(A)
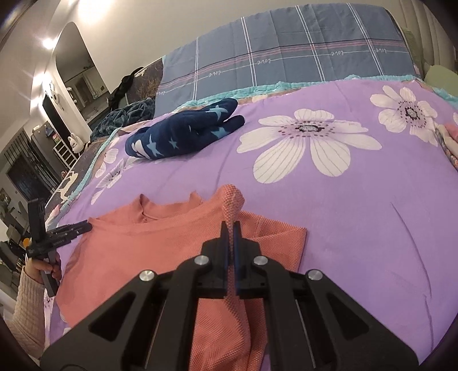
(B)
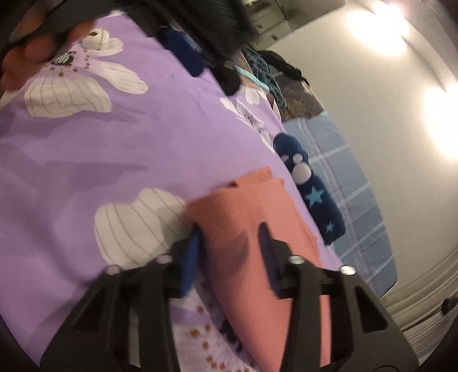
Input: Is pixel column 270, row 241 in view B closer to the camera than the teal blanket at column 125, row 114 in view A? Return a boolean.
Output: True
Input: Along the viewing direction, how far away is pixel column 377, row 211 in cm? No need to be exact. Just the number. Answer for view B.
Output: 88
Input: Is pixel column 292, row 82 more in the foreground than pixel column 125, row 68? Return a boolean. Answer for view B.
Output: False
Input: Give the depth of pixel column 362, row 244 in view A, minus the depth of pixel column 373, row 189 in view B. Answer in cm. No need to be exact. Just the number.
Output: -86
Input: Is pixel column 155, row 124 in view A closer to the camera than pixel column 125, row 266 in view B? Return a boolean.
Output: False
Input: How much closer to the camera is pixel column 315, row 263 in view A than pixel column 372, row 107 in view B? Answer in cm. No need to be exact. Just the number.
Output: 85
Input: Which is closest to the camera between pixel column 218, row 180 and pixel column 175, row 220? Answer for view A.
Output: pixel column 175, row 220
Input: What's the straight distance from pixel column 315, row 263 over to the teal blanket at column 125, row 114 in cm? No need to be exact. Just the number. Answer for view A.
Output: 130
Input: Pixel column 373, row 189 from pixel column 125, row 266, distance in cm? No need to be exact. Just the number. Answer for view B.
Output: 143
